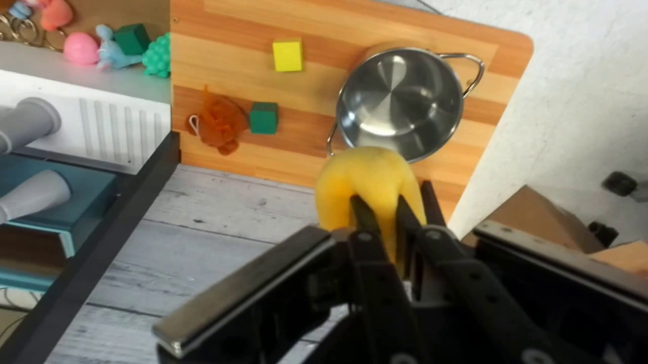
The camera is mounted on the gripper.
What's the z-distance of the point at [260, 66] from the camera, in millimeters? ~428 mm
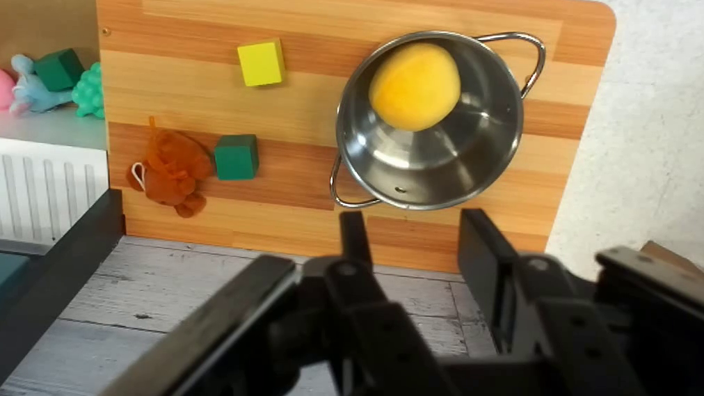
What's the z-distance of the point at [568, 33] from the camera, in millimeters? ~393 mm
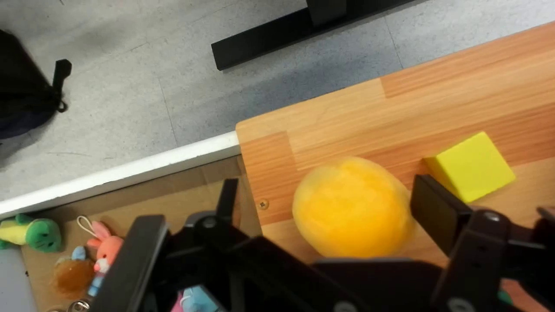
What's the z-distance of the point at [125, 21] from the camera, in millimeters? ~908 mm
